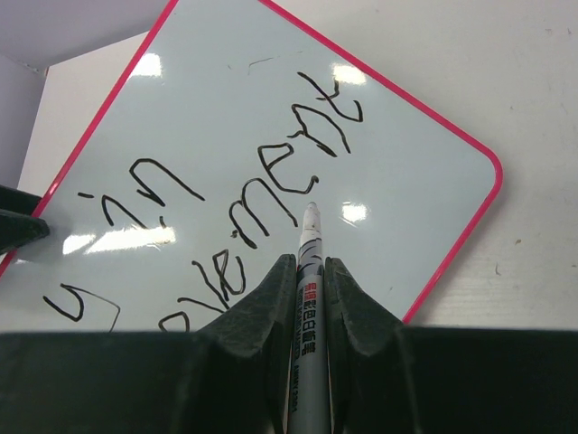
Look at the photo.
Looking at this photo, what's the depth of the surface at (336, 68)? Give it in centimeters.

approximately 30.5 centimetres

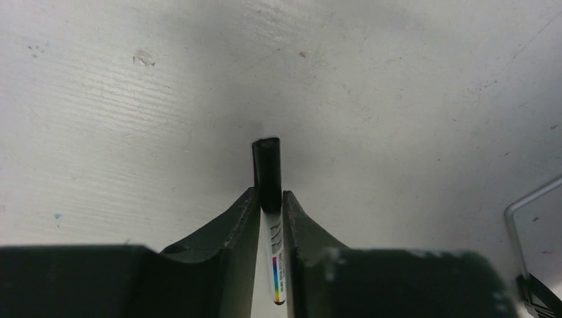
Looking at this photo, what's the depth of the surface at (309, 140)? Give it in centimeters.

approximately 15.8 centimetres

